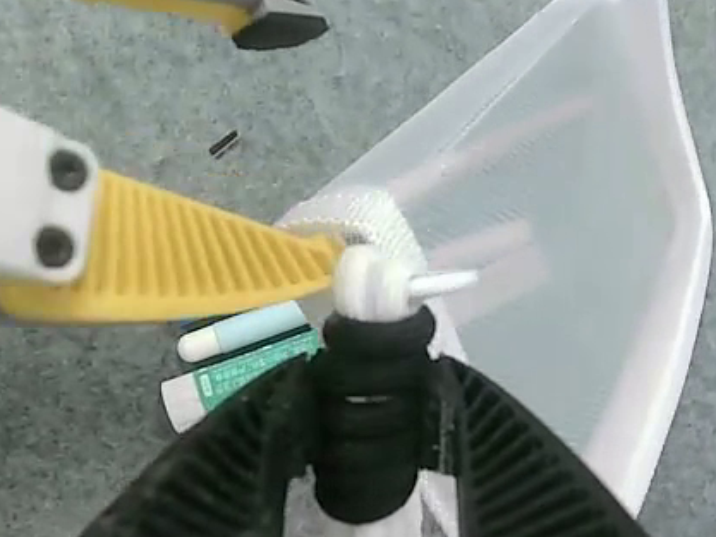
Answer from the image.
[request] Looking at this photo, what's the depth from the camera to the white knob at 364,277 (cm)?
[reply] 13.0 cm
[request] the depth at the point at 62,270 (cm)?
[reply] 10.8 cm
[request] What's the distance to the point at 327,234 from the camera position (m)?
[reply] 0.148 m
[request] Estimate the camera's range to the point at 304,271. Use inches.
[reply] 5.6 in
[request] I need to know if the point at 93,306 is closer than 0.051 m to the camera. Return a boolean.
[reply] false
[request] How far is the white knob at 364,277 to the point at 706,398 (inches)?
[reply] 9.7 in
